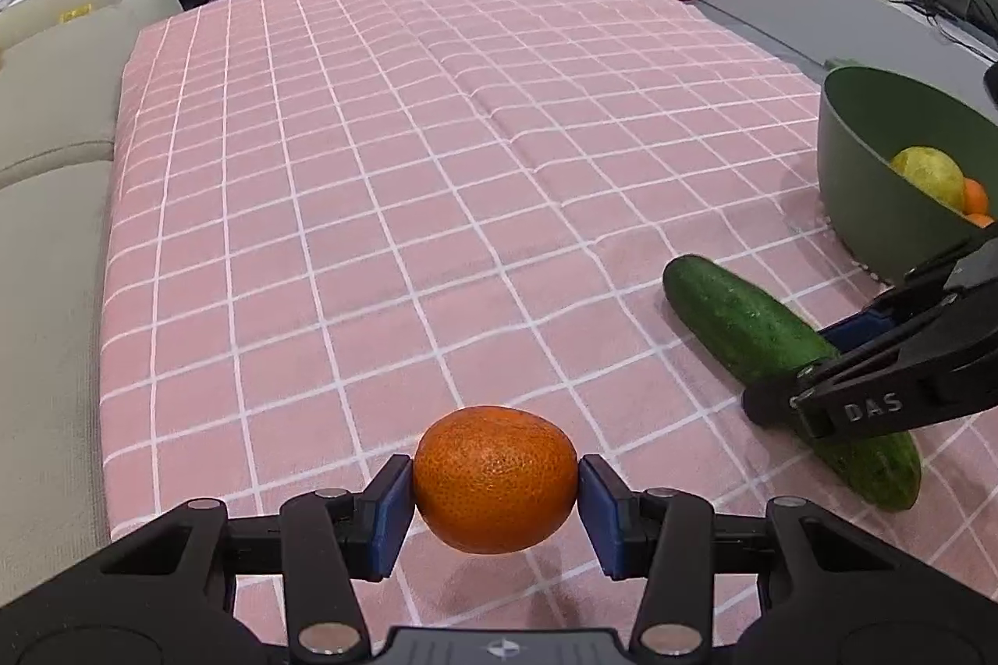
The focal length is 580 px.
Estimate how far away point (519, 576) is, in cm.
20.2
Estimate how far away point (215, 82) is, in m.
0.485
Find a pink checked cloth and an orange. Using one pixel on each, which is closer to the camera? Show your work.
Pink checked cloth: pixel (402, 191), depth ≈ 35.1 cm
Orange: pixel (492, 473), depth ≈ 13.4 cm
Compare the depths: 13.4 < 35.1
Answer: orange
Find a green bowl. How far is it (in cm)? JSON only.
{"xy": [874, 114], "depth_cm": 34.5}
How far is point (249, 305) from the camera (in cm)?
29.1
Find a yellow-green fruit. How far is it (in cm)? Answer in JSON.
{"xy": [926, 167], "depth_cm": 29.0}
